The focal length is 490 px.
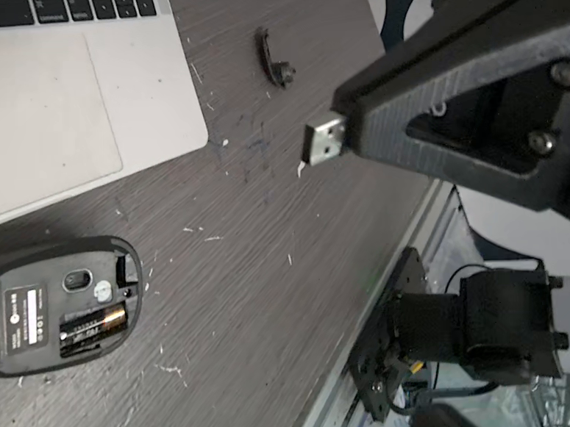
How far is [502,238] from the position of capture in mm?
836

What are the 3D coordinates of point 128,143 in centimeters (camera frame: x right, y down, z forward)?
(-9.9, -4.1, 29.5)

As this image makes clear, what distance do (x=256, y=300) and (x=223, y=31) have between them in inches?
8.17

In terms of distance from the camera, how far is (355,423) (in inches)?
19.63

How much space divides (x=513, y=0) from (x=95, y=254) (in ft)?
0.64

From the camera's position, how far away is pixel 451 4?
0.528ft

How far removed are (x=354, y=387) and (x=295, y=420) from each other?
9.6 centimetres

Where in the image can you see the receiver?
(324, 141)

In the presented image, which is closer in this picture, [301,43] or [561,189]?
[561,189]

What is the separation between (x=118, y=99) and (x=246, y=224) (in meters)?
0.15

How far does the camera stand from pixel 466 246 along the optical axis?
2.663ft

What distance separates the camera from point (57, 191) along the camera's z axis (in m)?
0.25

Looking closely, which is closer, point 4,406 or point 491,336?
point 4,406

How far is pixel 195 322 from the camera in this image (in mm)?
341

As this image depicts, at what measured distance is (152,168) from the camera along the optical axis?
1.053ft

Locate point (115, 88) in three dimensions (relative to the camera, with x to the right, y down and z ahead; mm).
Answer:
(-106, -74, 291)

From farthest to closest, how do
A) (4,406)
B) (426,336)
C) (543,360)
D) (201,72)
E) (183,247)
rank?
(426,336) > (543,360) > (201,72) > (183,247) > (4,406)

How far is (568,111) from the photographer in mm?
157
